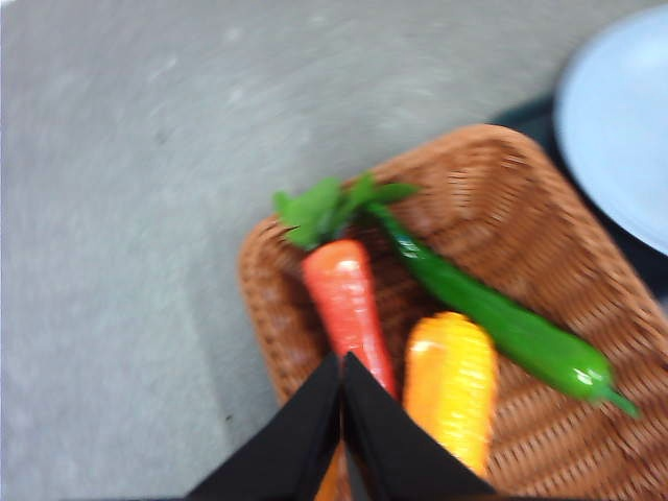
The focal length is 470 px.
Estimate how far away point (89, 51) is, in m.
0.494
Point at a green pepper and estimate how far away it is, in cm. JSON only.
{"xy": [501, 324], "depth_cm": 27.6}
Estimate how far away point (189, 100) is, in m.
0.442
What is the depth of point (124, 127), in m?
0.444
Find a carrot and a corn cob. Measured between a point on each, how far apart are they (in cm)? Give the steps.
Carrot: at (344, 297), depth ≈ 27.1 cm
Corn cob: at (452, 385), depth ≈ 25.0 cm
Gap across the image ≈ 7.2 cm
Depth gap = 27.1 - 25.0 = 2.1 cm
Total distance = √(gap across the image² + depth gap²) = √(7.2² + 2.1²) = 7.5 cm
